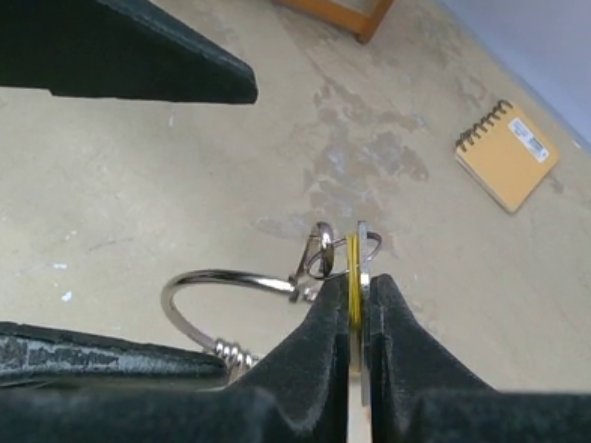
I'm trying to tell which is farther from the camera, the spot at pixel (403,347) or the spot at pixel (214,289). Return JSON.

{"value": "spot at pixel (214,289)"}

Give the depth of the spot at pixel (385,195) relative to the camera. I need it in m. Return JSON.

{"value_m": 0.510}

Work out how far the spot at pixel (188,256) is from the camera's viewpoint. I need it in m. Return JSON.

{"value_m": 0.441}

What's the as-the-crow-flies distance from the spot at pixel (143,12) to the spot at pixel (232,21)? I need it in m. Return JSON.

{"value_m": 0.408}

